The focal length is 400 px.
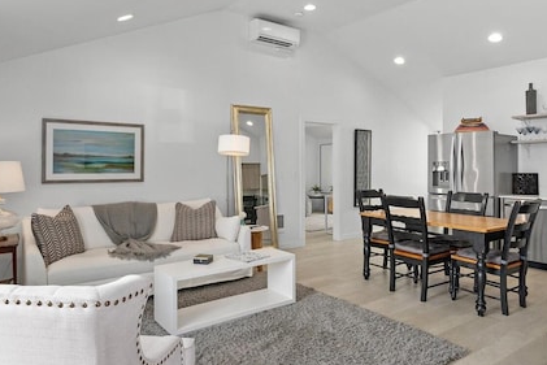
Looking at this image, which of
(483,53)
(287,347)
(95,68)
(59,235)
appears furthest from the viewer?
(483,53)

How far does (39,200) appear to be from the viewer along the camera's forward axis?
410 cm

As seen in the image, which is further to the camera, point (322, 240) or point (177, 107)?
point (322, 240)

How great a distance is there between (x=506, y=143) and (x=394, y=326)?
360cm

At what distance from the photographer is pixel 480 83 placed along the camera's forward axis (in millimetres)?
6065

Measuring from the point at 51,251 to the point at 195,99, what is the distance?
101 inches

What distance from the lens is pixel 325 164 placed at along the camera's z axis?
33.4 feet

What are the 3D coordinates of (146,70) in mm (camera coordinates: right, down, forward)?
(-1529, -1338, 4738)

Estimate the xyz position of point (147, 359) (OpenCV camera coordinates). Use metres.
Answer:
(-0.45, 0.63, 1.43)

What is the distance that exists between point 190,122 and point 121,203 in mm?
1373

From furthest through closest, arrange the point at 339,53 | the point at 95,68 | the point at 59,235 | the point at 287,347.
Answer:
the point at 339,53
the point at 95,68
the point at 59,235
the point at 287,347

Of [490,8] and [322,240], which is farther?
[322,240]

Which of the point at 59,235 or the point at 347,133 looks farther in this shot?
the point at 347,133

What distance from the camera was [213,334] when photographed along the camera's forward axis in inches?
115

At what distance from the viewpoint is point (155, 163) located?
15.8 feet

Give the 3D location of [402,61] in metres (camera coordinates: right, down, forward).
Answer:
(2.03, -1.92, 6.53)

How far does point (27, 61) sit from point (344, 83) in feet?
15.3

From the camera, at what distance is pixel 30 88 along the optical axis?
13.2 ft

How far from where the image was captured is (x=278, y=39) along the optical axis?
5646 millimetres

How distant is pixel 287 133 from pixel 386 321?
347cm

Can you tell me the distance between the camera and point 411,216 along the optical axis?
3.80 metres

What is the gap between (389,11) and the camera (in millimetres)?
5466

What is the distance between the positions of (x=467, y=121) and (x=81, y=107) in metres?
5.09
